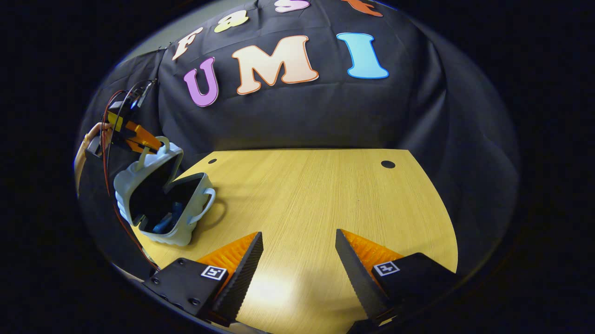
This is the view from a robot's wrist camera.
Point (401, 125) sits 0.497m from the camera.
When the table at (325, 200) and point (395, 152) are compared by distance to the camera, the closer is the table at (325, 200).
Of point (243, 95) and point (202, 167), the one with the larger depth is point (202, 167).
Point (300, 152) has a depth from the camera of 0.659m.
Looking at point (419, 160) and point (357, 171), the one further back is point (419, 160).
distance from point (357, 171) to point (419, 160) is roughly 0.424m
The distance of the table at (325, 200) from point (300, 152) is about 0.329m.
